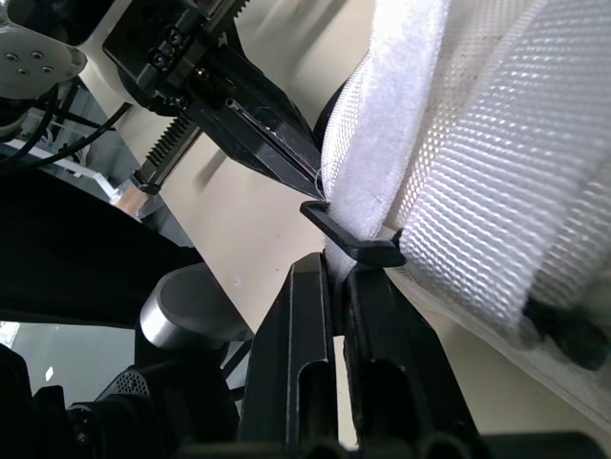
Operator: Work out whether point (420, 175) or point (221, 217) is the more distant one.
Robot: Point (221, 217).
Operator: Work out whether point (302, 358) or point (293, 135) is the more distant one.
Robot: Point (293, 135).
Operator: Report the depth value at point (452, 212).
Robot: ~0.063 m.
Operator: Depth estimate for point (347, 217), please.
Robot: ~0.082 m.
Operator: What depth does the camera see the white strap at pixel (382, 163) at?
Robot: ~0.075 m.
Operator: What is the distance between the camera and point (437, 285)?
Robot: ~0.069 m.
